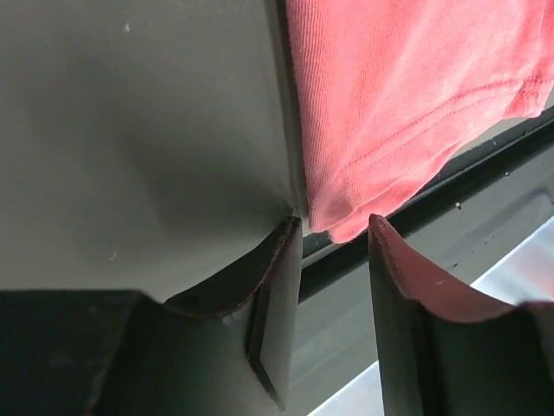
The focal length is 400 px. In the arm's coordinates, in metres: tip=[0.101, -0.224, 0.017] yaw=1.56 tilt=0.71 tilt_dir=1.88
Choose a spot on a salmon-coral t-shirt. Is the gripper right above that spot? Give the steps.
Salmon-coral t-shirt: at (437, 40)
Going straight down, the gripper lands at: (331, 222)
Gap right in the image ≈ 0.047 m
Gap up in the image ≈ 0.058 m
Image right, in the arm's axes = (cos(yaw), sin(yaw)) = (cos(1.56), sin(1.56)) = (0.011, 1.000)
Image up, in the arm's axes = (-sin(yaw), cos(yaw)) = (-1.000, 0.011)
Move = gap right × image right + gap up × image up = 0.047 × (0.011, 1.000) + 0.058 × (-1.000, 0.011) = (-0.057, 0.048) m
Goal = tip + move = (0.101, -0.224) + (-0.057, 0.048) = (0.044, -0.176) m
Distance to move = √((-0.057)² + 0.048²) = 0.075 m
Lined up (within 0.02 m)? 0.075 ≥ 0.02, so no
